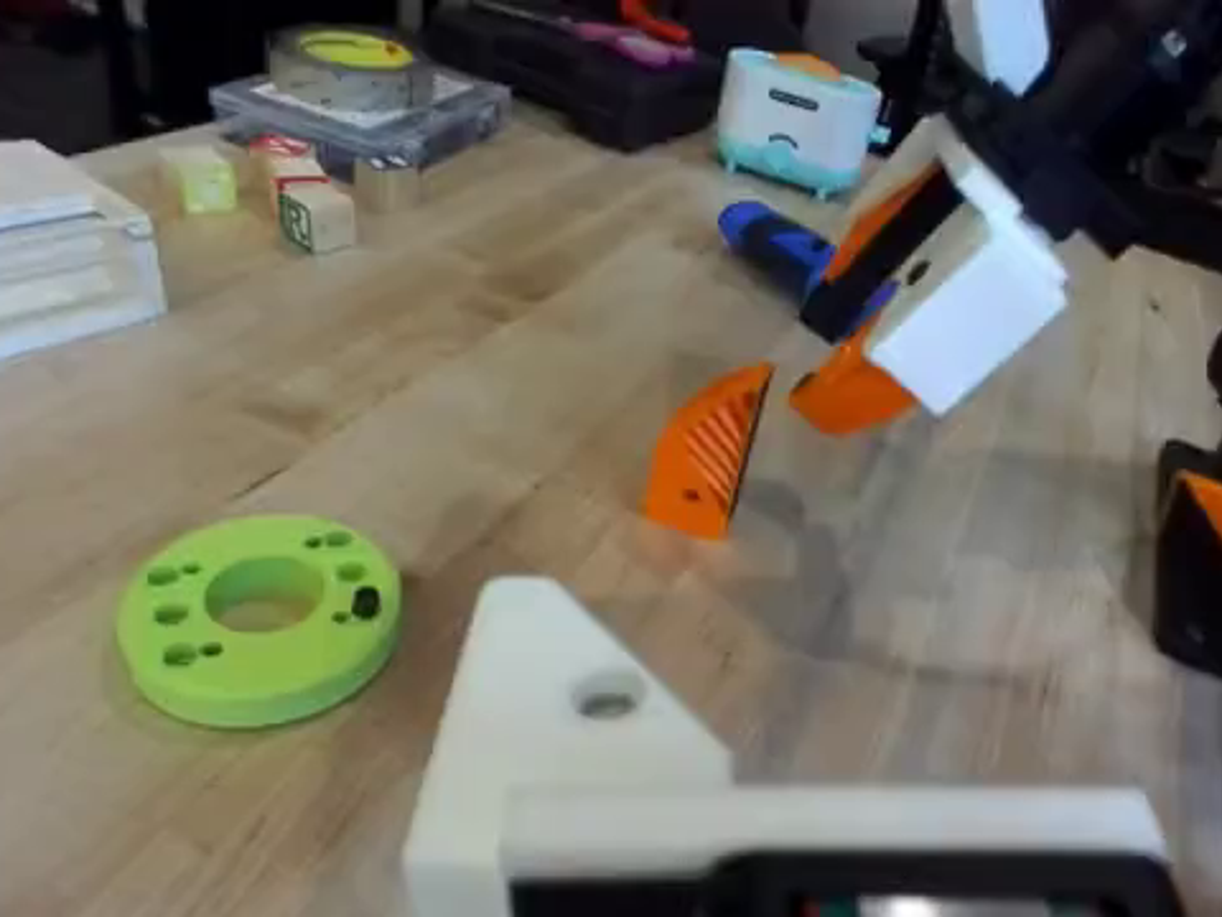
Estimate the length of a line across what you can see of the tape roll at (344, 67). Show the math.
Physical span ~ 10.7 cm
Edge pixels: (271, 68), (428, 68)
Apparent span = 428 - 271 = 157 px
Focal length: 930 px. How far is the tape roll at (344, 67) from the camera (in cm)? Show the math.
Depth = focal length * physical span / apparent span = 930 * 10.7 / 157 = 63.4 cm
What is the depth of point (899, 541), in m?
0.45
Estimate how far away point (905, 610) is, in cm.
41.6
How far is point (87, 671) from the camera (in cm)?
30.7
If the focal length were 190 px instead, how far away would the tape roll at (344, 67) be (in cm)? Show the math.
Depth = focal length * physical span / apparent span = 190 * 10.7 / 157 = 12.9 cm
